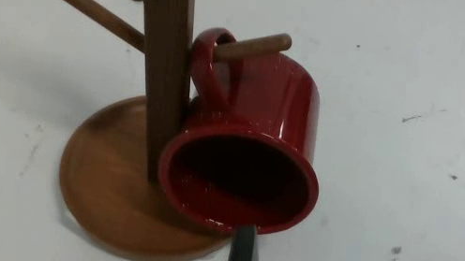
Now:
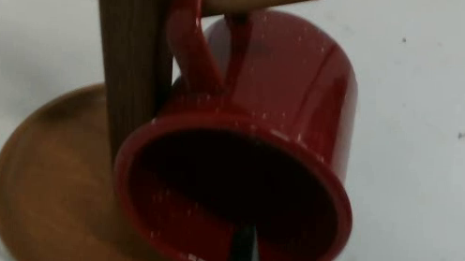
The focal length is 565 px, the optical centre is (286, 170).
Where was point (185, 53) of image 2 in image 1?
[203, 87]
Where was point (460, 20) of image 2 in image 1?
[403, 25]
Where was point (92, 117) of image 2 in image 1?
[125, 125]
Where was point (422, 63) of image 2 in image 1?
[372, 63]
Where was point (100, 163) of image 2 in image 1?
[135, 159]
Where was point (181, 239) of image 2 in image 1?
[203, 209]
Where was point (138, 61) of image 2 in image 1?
[170, 91]
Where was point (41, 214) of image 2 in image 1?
[98, 198]
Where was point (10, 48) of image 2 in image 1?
[52, 73]
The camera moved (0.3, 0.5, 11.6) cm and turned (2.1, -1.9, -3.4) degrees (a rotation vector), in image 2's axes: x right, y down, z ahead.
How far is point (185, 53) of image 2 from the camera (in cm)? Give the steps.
Same point in image 1: (203, 87)
Lens distortion: small
With the camera's turn undone = (203, 87) rotated by (-2.1, 1.9, 3.4) degrees = (227, 104)
Disparity in y = 104 - 53 = 51 px
Pixels from centre = 104 - 170 = -66 px
Depth = (focal length * move down - pixels from centre * move ahead) / disparity = (565 * 0.5 - (-66) * 11.6) / 51 = (282.5 - (-765.6)) / 51 = 1048.1 / 51 = 20.6 cm
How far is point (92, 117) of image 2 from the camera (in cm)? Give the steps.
Same point in image 1: (125, 125)
Lens distortion: small
With the camera's turn undone = (125, 125) rotated by (-2.1, 1.9, 3.4) degrees = (148, 137)
Disparity in x = 148 - 92 = 56 px
Pixels from centre = 148 - 286 = -138 px
Depth = (focal length * move right - pixels from centre * move ahead) / disparity = (565 * 0.3 - (-138) * 11.6) / 56 = (169.5 - (-1600.8)) / 56 = 1770.3 / 56 = 31.6 cm
